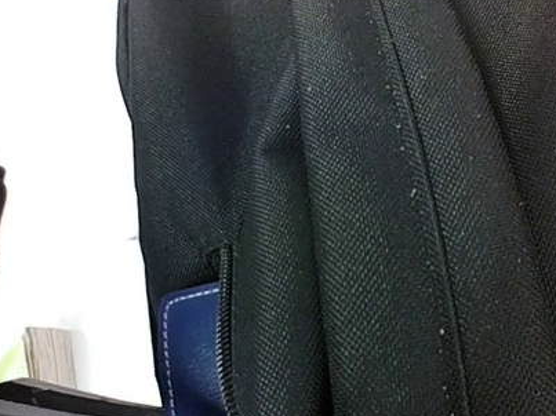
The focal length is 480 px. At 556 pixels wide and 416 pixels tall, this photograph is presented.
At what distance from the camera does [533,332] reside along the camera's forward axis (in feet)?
0.29

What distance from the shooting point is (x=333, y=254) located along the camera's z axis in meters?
0.10

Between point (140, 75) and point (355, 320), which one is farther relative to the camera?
point (140, 75)

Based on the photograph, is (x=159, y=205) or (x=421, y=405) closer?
(x=421, y=405)

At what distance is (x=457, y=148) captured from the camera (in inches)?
4.13

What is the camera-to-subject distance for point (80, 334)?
0.30m

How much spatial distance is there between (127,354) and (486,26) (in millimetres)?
245

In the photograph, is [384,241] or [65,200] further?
[65,200]

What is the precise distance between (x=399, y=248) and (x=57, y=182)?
36.8 centimetres

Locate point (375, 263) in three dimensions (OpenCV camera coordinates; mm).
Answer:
(21, 12, 99)

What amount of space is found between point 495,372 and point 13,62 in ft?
1.78

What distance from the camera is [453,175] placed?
102 mm

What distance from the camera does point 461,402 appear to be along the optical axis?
0.09m

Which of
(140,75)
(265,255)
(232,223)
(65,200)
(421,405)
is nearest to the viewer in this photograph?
(421,405)

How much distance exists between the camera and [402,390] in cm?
8.8

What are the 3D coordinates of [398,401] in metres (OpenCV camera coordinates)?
(0.024, 0.039, 0.088)

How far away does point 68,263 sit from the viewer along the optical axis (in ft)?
1.10

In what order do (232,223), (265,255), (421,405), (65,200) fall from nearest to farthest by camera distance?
(421,405), (265,255), (232,223), (65,200)

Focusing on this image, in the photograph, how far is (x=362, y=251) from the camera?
0.329ft

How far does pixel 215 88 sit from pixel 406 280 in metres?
0.09

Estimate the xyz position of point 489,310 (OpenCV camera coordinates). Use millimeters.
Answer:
(44, 21, 91)

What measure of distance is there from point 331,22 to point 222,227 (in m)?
0.06

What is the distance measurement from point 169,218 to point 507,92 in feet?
0.34
